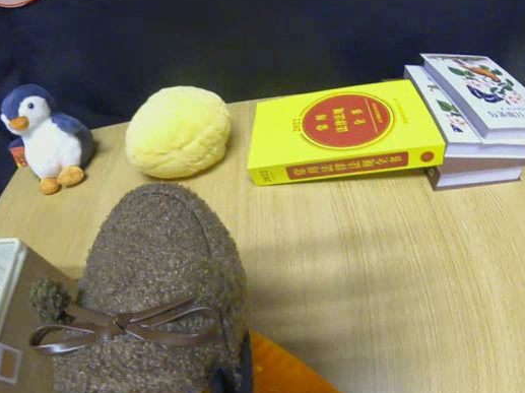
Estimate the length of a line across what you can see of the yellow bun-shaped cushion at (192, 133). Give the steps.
Actual size ≈ 15.6 cm
Edges: (125, 133), (231, 133)
Apparent size = 231 - 125 = 106 px
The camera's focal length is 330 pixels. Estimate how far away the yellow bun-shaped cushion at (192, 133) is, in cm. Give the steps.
Depth = focal length * actual size / apparent size = 330 * 15.6 / 106 = 48.6 cm
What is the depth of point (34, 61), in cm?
68.0
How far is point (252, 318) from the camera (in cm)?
34.2
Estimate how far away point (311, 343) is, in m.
0.305
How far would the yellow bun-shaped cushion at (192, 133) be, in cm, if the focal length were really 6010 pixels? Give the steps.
Depth = focal length * actual size / apparent size = 6010 * 15.6 / 106 = 884.5 cm
